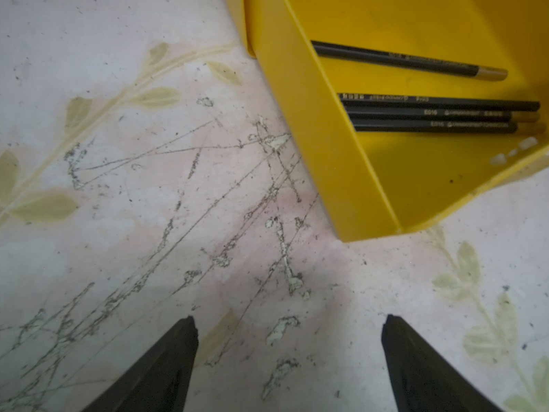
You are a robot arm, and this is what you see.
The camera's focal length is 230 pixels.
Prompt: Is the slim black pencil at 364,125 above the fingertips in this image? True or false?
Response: true

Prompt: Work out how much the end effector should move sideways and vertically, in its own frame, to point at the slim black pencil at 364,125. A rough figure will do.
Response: 5cm to the right / 6cm up

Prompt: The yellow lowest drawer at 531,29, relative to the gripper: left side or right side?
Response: right

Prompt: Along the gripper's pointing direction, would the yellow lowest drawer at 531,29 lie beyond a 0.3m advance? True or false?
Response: false

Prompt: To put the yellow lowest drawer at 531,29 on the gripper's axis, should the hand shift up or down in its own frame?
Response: up

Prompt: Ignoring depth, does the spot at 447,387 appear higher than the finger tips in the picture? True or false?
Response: false

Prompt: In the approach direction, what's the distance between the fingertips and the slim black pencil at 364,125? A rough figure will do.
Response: 8cm

